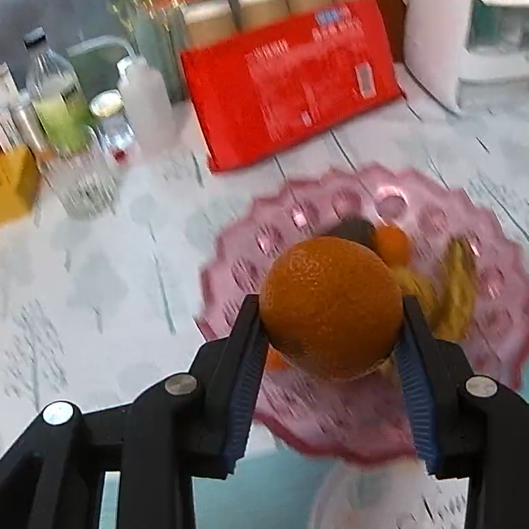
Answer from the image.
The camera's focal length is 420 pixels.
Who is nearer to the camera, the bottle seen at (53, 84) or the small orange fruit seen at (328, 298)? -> small orange fruit
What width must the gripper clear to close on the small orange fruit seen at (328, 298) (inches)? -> 1.5
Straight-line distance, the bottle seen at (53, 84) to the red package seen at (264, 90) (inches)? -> 11.3
